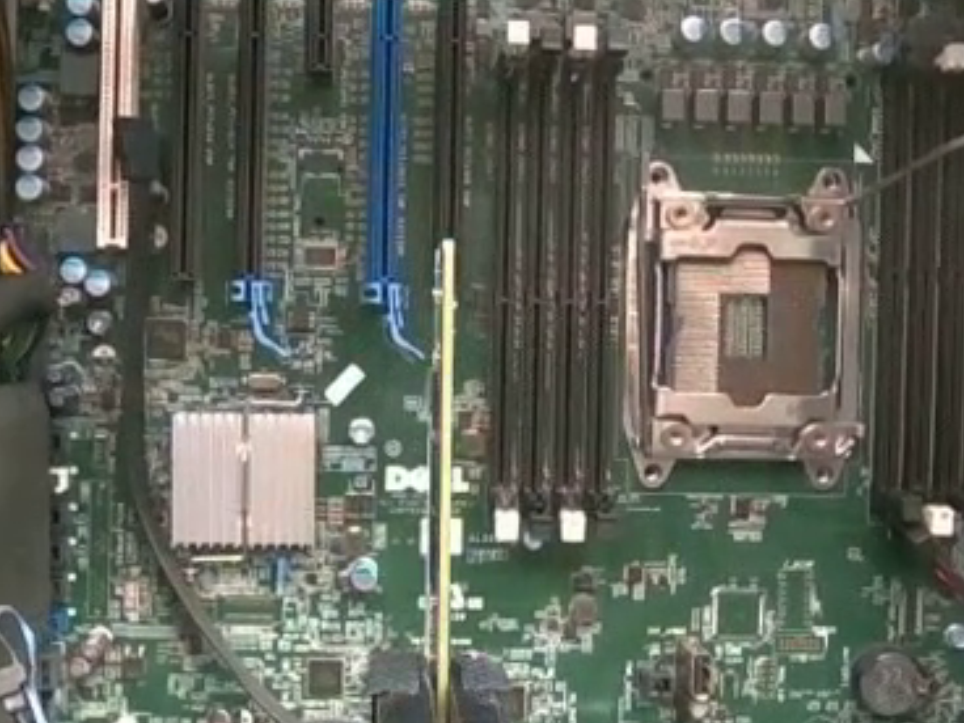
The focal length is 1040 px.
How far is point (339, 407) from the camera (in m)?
0.326
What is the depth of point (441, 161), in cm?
31.7
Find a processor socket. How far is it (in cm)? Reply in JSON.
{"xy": [742, 278], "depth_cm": 32.6}
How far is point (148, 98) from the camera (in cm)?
32.2
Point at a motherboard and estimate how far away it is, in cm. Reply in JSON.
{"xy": [624, 85], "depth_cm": 32.7}
